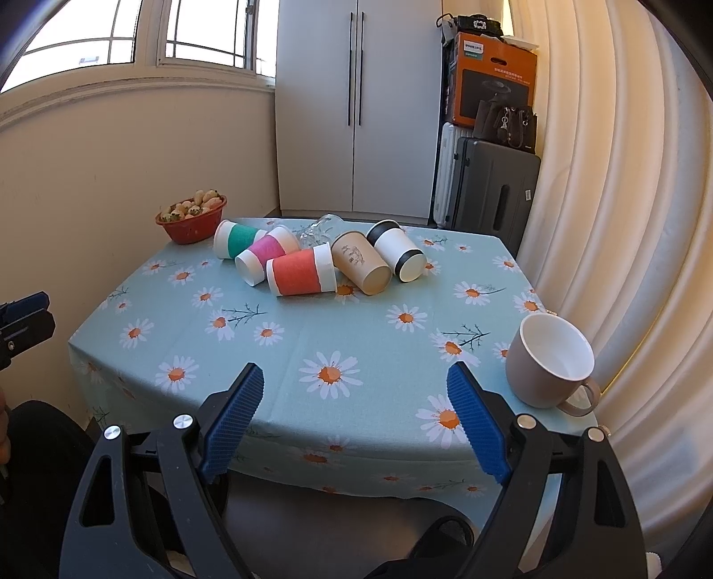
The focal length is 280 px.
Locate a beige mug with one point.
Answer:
(551, 362)

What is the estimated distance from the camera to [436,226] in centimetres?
162.1

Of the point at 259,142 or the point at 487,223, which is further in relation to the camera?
the point at 259,142

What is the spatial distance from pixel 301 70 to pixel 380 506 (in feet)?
6.579

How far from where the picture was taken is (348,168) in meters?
1.580

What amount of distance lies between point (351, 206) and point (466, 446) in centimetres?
169.2

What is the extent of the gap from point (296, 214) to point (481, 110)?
1.346 m

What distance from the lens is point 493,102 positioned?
882 mm

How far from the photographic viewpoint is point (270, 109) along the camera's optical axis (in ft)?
4.517

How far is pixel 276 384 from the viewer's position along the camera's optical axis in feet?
0.886

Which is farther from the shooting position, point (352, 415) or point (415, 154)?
point (415, 154)

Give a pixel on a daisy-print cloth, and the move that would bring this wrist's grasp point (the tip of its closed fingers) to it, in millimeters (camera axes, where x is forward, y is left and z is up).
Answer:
[312, 339], offset (197, 50, -16)

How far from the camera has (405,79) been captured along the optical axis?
3.909 feet

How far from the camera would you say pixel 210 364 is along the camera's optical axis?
28.4 centimetres

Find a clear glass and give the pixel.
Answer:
[317,230]

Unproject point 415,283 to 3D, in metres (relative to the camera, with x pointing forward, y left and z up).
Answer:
(0.427, -0.099, 0.020)

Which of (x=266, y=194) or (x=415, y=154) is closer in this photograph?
(x=415, y=154)

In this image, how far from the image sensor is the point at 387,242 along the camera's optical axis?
1.376 feet

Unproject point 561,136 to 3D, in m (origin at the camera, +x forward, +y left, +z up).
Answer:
(0.733, -0.862, 0.659)

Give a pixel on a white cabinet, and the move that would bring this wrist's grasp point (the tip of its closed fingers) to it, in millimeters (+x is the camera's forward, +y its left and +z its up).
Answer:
(357, 107), offset (1206, -23, 1145)

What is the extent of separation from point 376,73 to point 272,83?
0.653m
